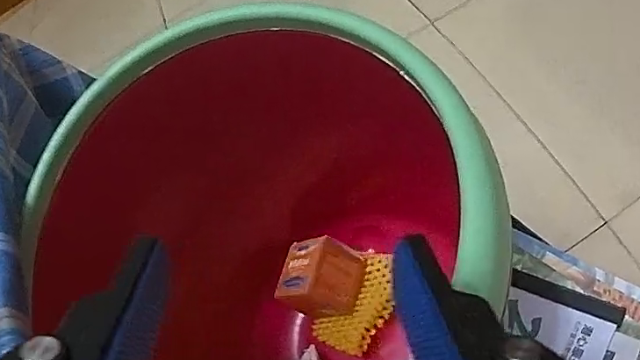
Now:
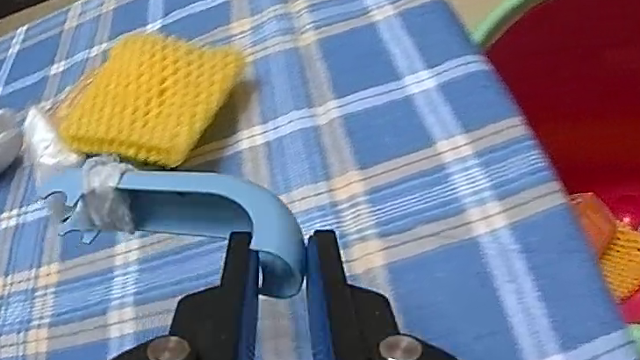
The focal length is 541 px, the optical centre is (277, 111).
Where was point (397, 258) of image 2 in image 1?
out of view
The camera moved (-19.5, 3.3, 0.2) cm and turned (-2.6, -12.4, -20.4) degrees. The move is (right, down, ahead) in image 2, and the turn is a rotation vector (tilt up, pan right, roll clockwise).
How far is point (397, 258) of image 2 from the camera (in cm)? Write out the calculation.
In image 1: out of view, so can't triangulate
Estimated depth ≈ 19.0 cm
